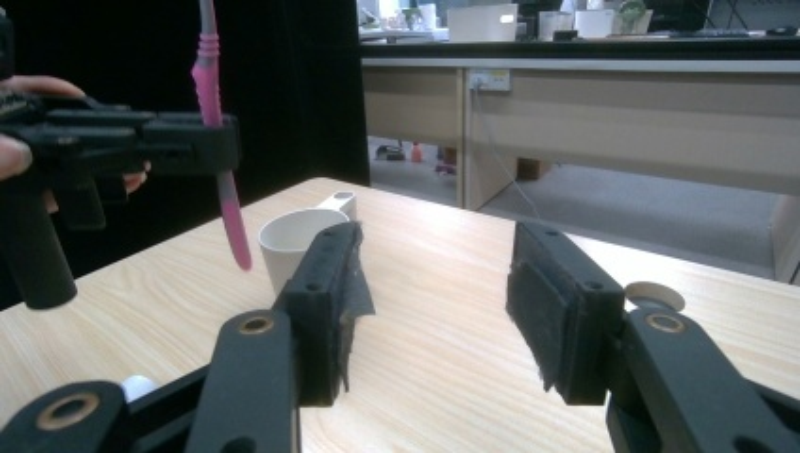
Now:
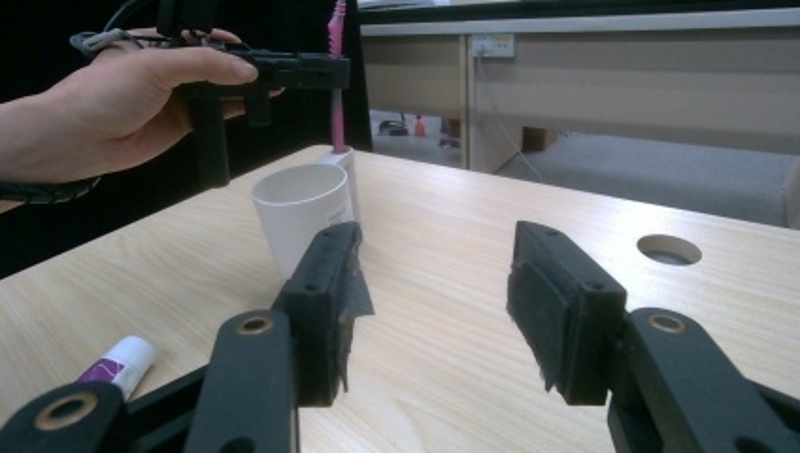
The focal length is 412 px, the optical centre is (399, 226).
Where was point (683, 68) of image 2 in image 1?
[672, 108]
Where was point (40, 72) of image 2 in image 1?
hidden
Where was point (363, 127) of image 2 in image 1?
[361, 154]
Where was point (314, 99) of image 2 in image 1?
[314, 127]
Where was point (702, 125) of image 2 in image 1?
[691, 162]
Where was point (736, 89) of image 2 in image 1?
[722, 129]
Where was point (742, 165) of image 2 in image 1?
[730, 199]
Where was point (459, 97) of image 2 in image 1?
[456, 127]
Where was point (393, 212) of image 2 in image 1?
[391, 250]
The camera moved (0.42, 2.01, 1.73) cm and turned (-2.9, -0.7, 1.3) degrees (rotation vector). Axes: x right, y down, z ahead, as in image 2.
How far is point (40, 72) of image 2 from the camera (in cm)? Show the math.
In image 1: hidden, so can't triangulate
Estimated depth ≈ 81.2 cm
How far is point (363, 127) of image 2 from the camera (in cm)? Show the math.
In image 1: (361, 154)
Lens distortion: small
Without the rotation = (361, 154) rotated by (2.9, 0.7, -1.3) degrees = (364, 133)
Disparity in y = 133 − 127 = 6 px, too small to triangulate
Estimated depth ≈ 153.3 cm
